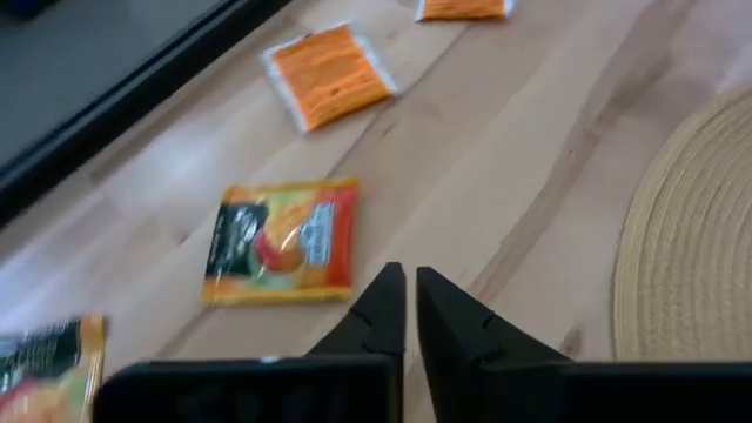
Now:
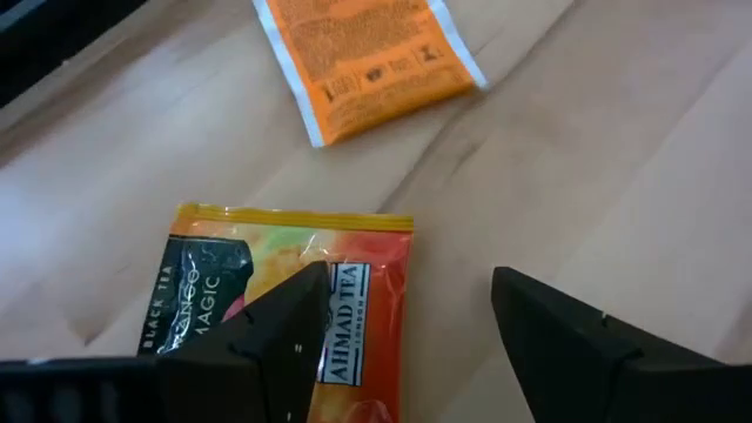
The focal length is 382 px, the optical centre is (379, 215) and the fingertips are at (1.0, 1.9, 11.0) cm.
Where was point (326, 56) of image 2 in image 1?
[308, 85]
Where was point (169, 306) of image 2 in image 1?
[225, 235]
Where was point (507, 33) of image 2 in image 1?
[411, 65]
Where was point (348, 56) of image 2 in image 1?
[320, 84]
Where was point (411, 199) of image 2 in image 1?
[355, 157]
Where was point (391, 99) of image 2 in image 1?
[344, 104]
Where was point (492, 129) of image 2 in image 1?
[402, 116]
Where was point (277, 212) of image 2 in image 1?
[280, 184]
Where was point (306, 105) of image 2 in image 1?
[297, 111]
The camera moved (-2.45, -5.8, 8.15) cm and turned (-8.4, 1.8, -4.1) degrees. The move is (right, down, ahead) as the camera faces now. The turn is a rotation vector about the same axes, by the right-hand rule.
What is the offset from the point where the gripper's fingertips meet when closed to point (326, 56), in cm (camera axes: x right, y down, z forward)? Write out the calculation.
Same point in image 1: (308, 85)
Lens distortion: small
With the camera's turn undone = (308, 85) rotated by (8.4, -1.8, 4.1) degrees = (303, 12)
Disparity in y = 12 - 56 = -44 px
Pixels from centre = 12 - 215 = -203 px
Depth = (focal length * move down - pixels from centre * move ahead) / disparity = (382 * (-5.8) - (-203) * 8.15) / (-44) = (-2215.6 - (-1654.45)) / (-44) = -561.15 / (-44) = 12.8 cm
Right of the camera = (x - centre x) * depth / focal length = (326 - 379) * 12.8 / 382 = -1.8 cm
Down from the camera = (y - centre y) * depth / focal length = (56 - 215) * 12.8 / 382 = -5.3 cm
Offset = (right, down, depth) - fingertips = (-1.8, -5.3, 12.8) - (1.0, 1.9, 11.0) = (-2.8, -7.2, 1.8) cm
Is that point where the fingertips would close? no
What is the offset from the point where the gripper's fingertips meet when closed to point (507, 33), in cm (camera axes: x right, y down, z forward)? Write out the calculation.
Same point in image 1: (411, 65)
Lens distortion: small
With the camera's turn undone = (411, 65) rotated by (8.4, -1.8, 4.1) degrees = (414, -1)
Disparity in x = 414 - 507 = -93 px
Pixels from centre = 414 - 379 = 35 px
Depth = (focal length * move right - pixels from centre * move ahead) / disparity = (382 * (-2.45) - 35 * 8.15) / (-93) = (-935.9 - 285.25) / (-93) = -1221.15 / (-93) = 13.1 cm
Right of the camera = (x - centre x) * depth / focal length = (507 - 379) * 13.1 / 382 = 4.4 cm
Down from the camera = (y - centre y) * depth / focal length = (33 - 215) * 13.1 / 382 = -6.2 cm
Offset = (right, down, depth) - fingertips = (4.4, -6.2, 13.1) - (1.0, 1.9, 11.0) = (3.4, -8.1, 2.1) cm
Is that point where the fingertips would close? no
